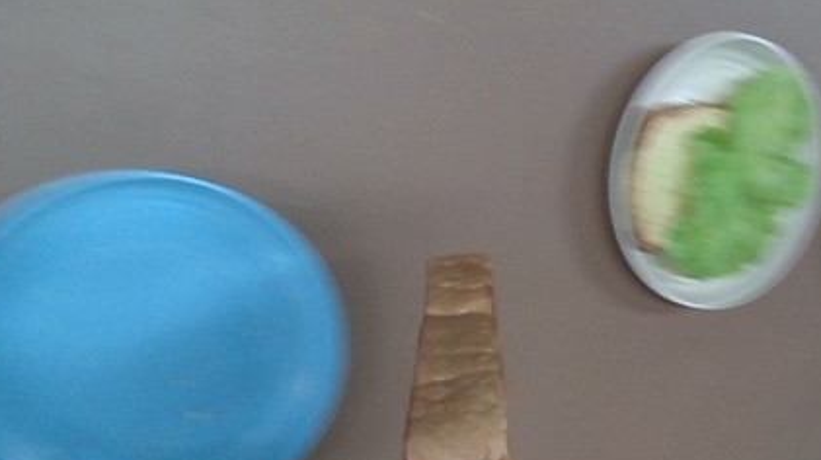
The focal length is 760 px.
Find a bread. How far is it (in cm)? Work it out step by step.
Location: (660, 153)
Edge pixels: (633, 228), (691, 106)
Size in pixels = √((691 − 633)² + (228 − 106)²) = 135 px
True size ≈ 9.6 cm
Depth = focal length × true size ÷ size in pixels = 760 × 9.6 ÷ 135 = 54.0 cm
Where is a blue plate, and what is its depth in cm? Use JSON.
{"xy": [127, 347], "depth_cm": 40.9}
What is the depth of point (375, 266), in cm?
47.4
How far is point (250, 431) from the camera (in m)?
0.453
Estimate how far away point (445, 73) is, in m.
0.463
